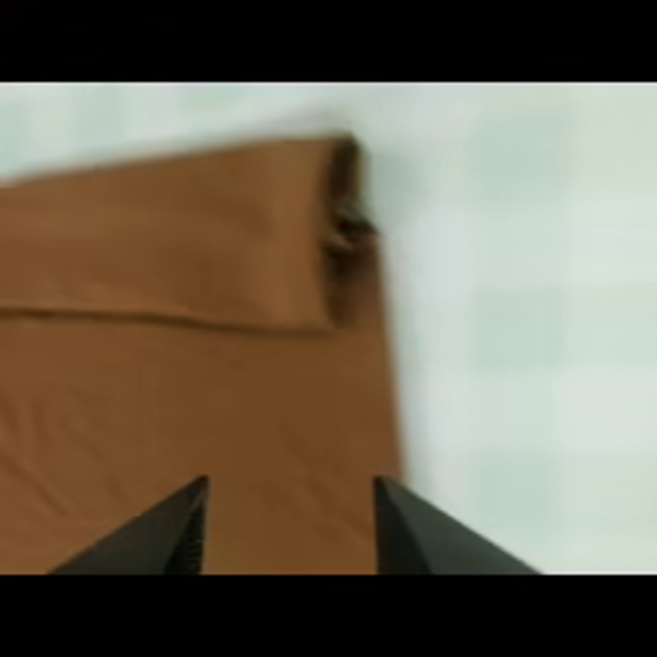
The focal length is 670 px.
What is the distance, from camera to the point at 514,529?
320 mm

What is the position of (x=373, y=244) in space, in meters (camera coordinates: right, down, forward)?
(0.043, -0.058, 0.326)

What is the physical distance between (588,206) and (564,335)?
55mm

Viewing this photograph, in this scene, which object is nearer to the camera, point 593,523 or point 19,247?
point 593,523

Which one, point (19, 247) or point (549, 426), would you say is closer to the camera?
point (549, 426)

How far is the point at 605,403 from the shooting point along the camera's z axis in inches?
11.41

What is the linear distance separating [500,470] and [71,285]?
26.7cm

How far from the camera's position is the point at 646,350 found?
277 millimetres

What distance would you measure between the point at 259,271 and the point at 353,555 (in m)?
0.158

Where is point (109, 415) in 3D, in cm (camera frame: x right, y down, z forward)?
(-10.8, 3.1, 41.4)

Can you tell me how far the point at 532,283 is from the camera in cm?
29.3

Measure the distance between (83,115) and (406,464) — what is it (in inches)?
10.82

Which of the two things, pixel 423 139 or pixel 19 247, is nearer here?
pixel 423 139

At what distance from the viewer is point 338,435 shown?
0.352 metres

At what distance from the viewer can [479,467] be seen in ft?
1.058

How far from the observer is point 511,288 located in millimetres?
299

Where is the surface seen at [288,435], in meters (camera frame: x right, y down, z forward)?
(0.002, 0.038, 0.363)

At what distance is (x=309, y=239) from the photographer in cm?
32.9

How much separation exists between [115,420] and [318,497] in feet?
0.450

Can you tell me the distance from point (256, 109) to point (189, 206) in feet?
0.203

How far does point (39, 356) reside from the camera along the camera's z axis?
0.434 metres
